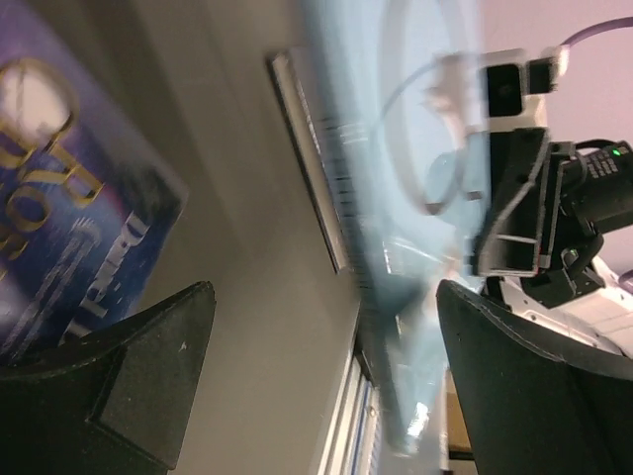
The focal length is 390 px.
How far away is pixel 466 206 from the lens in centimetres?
19.6

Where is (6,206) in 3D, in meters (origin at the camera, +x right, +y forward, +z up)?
(-0.092, 0.111, 0.009)

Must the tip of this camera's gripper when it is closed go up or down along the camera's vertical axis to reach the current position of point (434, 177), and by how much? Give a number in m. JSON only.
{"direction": "up", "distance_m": 0.043}

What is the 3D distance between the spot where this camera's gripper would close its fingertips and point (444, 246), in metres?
0.059

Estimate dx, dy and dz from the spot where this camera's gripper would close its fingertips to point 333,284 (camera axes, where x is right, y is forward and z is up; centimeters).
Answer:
(1.2, 25.3, -2.9)

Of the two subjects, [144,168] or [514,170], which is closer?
[144,168]

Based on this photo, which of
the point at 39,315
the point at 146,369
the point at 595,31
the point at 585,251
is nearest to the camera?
the point at 146,369

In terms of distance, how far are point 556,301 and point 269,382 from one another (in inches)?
11.00

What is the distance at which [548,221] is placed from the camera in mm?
267

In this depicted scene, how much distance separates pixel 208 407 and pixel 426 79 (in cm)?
18.9

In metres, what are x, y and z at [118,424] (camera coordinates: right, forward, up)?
(-0.043, 0.081, -0.039)

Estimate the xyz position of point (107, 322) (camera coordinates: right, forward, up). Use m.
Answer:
(-0.077, 0.137, -0.030)

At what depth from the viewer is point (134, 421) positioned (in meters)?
0.088

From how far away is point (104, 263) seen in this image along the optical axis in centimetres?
13.9

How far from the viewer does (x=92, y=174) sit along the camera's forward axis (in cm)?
13.9

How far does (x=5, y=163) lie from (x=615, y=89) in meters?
0.749

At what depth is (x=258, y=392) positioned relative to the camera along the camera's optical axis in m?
0.250

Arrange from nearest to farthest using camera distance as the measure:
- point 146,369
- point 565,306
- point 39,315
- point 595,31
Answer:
point 146,369 → point 39,315 → point 565,306 → point 595,31

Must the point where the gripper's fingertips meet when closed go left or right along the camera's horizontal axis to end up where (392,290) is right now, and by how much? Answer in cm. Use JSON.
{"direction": "right", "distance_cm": 2.2}

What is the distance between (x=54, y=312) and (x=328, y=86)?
0.354 feet

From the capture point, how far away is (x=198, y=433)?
195 mm

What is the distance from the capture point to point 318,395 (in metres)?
0.331

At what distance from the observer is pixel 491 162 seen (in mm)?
269

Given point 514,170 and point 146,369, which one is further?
point 514,170

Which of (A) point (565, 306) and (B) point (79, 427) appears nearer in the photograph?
(B) point (79, 427)

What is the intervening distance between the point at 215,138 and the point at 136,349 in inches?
7.14

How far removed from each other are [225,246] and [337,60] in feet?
0.537
